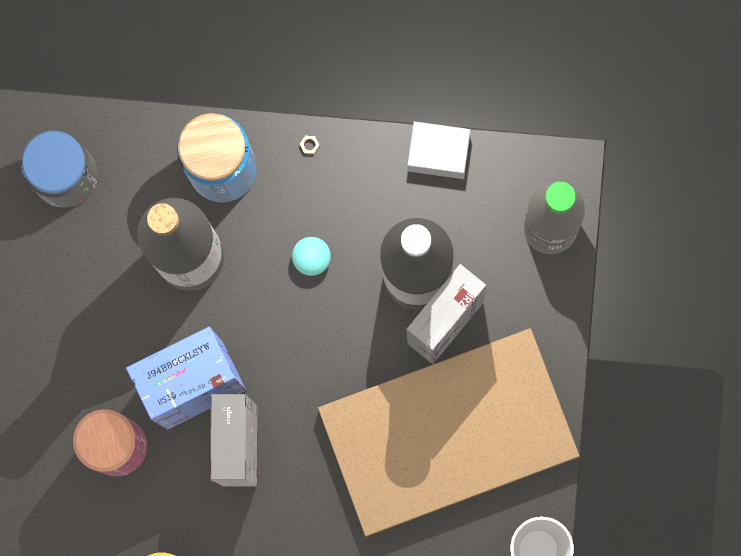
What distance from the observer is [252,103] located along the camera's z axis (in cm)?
373.3

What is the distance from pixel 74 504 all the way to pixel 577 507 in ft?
3.35

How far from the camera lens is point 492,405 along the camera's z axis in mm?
2815

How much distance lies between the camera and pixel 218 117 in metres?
2.74

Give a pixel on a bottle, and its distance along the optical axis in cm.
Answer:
[553, 217], 268.7 cm

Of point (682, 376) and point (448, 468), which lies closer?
point (448, 468)

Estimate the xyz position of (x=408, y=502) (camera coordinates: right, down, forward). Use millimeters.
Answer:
(41, 243, 2805)

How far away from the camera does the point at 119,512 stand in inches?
111.94

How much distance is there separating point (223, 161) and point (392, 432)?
0.35 meters

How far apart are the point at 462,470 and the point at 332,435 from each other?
0.15 metres

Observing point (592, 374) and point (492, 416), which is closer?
point (492, 416)

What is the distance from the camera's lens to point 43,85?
3744mm

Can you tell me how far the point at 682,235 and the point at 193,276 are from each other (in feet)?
3.71

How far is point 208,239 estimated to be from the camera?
268.6 centimetres

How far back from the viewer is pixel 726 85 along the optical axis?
3.72m

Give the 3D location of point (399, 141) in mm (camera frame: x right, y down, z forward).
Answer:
(32, -152, 2885)

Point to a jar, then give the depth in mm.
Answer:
[59, 169], 2790 mm

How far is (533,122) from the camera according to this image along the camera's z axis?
372.0 centimetres

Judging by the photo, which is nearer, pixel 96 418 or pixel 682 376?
pixel 96 418
